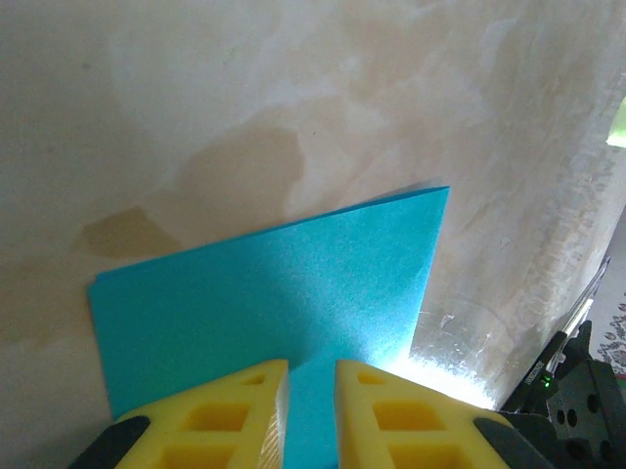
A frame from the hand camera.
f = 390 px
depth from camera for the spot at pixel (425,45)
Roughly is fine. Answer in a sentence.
It's 89 mm away.
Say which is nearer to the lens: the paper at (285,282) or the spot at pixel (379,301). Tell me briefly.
The paper at (285,282), I think.
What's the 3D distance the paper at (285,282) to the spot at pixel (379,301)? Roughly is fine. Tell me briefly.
~42 mm
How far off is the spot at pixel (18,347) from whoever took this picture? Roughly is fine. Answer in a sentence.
It's 51 mm away.
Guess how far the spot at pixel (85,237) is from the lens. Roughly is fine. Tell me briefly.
Depth: 52 mm.
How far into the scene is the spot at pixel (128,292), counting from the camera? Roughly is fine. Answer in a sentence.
It's roughly 58 mm from the lens.
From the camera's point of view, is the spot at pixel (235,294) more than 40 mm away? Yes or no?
Yes.
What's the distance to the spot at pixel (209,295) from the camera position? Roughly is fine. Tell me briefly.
Roughly 70 mm.
